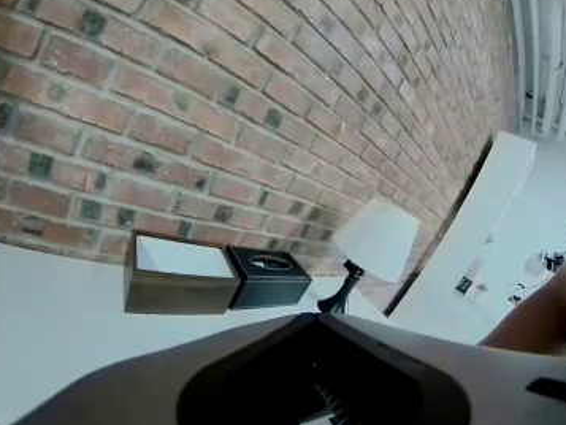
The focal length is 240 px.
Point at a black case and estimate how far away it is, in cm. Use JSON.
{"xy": [263, 286], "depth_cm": 50.6}
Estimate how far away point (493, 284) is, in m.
1.875
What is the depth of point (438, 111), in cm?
89.4
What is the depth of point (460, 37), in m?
0.781
